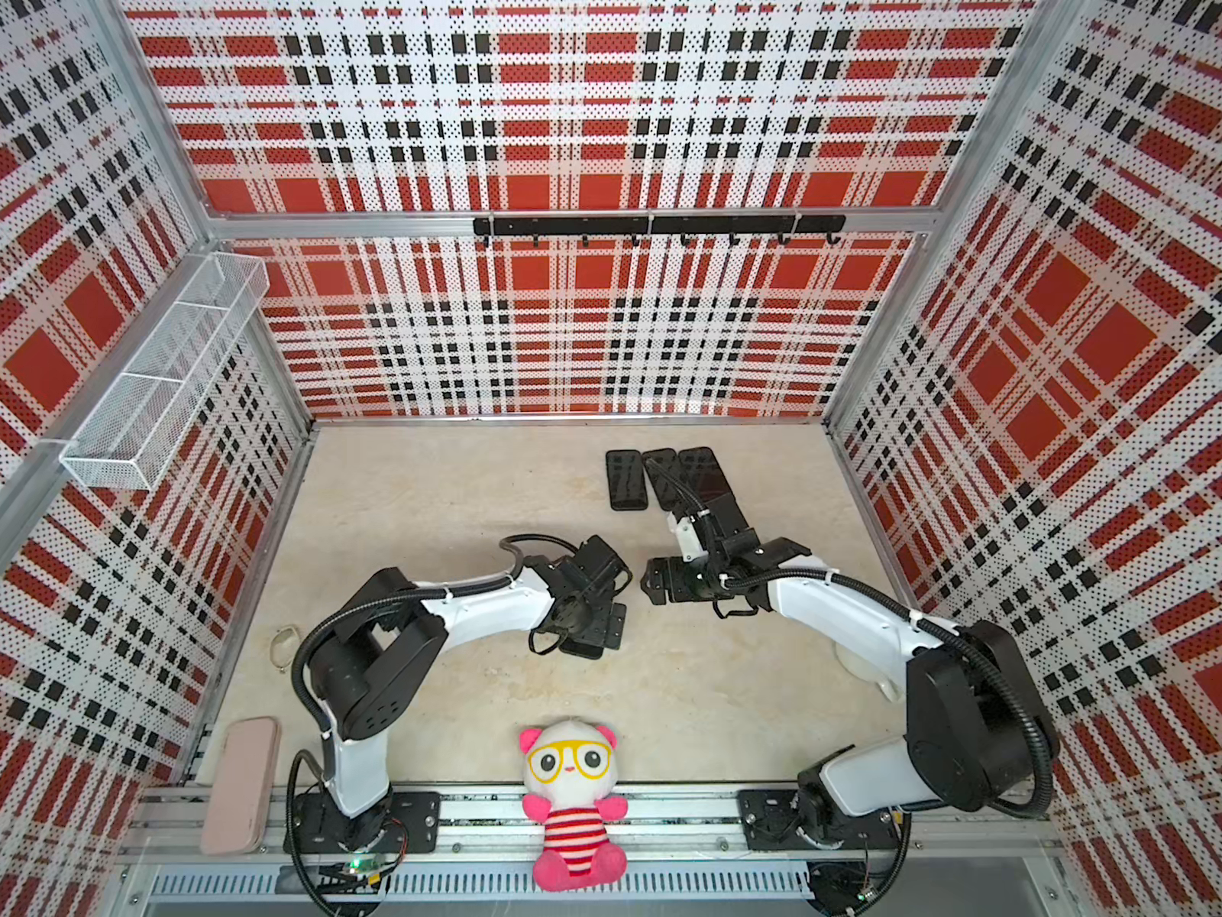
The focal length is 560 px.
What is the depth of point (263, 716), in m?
0.835
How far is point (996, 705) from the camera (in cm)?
46.6
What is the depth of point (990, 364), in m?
0.850
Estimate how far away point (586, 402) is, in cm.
127.5
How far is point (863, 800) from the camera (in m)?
0.595
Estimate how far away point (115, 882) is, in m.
0.719
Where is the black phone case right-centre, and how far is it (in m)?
(667, 474), 1.121 m
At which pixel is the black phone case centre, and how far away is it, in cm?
(625, 468), 113.1 cm
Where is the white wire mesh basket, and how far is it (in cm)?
(127, 441), 69.3 cm
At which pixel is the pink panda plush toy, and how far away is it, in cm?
(571, 764), 72.2 cm
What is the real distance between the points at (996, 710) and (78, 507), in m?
0.977
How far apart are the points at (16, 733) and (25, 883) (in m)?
0.165
